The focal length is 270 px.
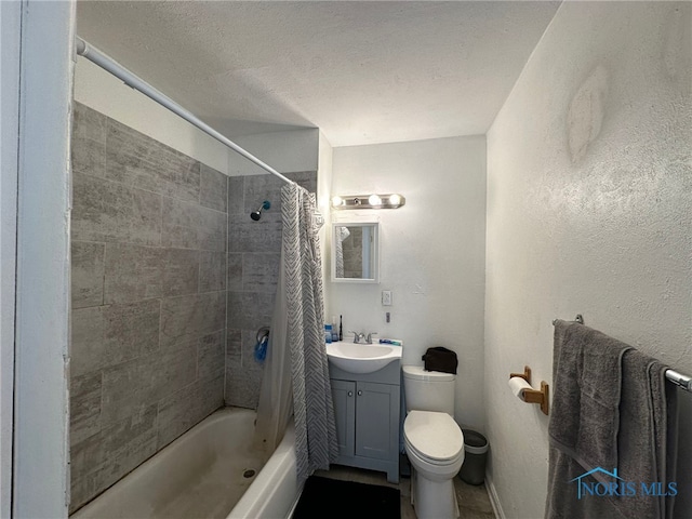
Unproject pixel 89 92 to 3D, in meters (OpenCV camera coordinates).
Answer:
(-1.09, -0.71, 1.16)

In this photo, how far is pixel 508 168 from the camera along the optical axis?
1.54m

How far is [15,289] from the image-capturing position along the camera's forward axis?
276 mm

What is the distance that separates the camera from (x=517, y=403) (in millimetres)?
1347

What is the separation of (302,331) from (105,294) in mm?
942

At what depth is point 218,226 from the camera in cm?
198

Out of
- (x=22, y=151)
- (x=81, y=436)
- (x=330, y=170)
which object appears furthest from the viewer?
(x=330, y=170)

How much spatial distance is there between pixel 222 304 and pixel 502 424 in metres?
1.95

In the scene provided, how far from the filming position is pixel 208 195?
1.87 metres

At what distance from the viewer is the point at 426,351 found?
205 cm

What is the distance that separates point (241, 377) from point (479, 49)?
2.39 m

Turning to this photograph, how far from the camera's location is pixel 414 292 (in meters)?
2.10

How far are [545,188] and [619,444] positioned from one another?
34.9 inches

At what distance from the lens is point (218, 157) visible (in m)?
1.98

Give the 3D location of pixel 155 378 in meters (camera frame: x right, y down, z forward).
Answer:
(-1.03, 0.65, 1.47)

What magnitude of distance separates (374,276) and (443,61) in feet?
4.51

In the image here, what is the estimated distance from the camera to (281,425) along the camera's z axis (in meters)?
1.69

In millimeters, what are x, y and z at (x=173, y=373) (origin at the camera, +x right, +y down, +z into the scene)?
(-1004, 664, 1588)

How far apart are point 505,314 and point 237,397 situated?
191cm

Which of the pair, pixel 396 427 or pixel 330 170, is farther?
pixel 330 170

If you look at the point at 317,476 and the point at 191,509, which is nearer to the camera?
the point at 191,509

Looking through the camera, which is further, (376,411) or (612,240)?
(376,411)

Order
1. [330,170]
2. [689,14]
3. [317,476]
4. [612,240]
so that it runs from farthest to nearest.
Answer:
[330,170] > [317,476] > [612,240] > [689,14]
